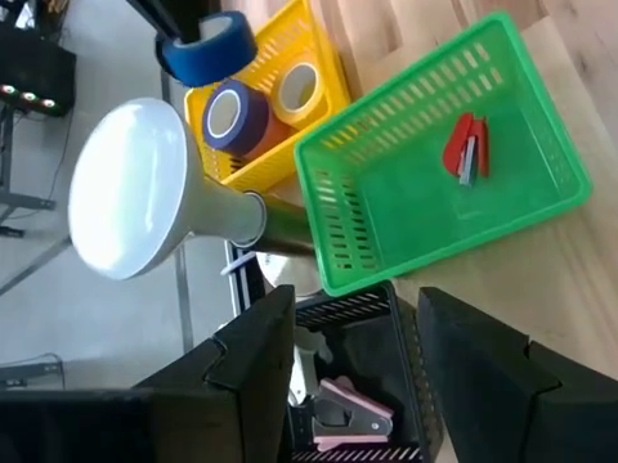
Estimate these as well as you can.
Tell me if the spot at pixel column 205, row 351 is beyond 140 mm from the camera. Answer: no
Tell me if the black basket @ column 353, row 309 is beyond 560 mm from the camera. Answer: no
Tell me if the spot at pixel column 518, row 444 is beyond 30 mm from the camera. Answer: yes
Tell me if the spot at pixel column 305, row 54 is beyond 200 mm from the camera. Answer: yes
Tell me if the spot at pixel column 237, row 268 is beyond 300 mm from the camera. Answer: yes
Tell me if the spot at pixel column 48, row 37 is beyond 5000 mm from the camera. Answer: no
